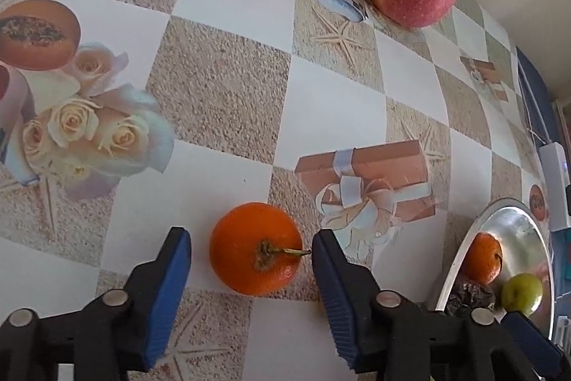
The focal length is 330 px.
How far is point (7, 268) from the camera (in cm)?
9.6
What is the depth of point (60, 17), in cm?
13.0
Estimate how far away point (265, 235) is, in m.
0.11
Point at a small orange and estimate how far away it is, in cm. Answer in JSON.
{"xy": [256, 244], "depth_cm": 10.8}
